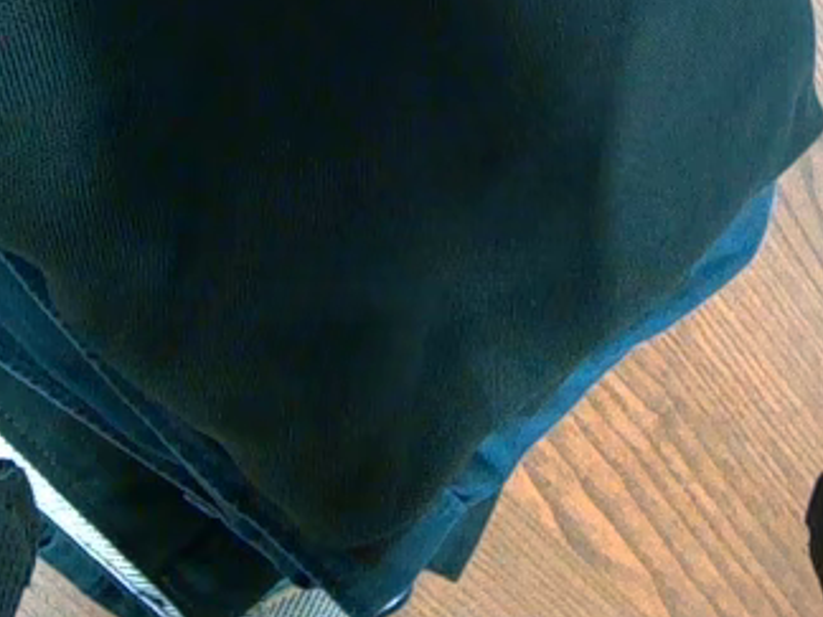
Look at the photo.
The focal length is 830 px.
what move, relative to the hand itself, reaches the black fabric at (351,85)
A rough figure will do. 15 mm to the left, 22 mm up and 88 mm forward, relative to the hand.
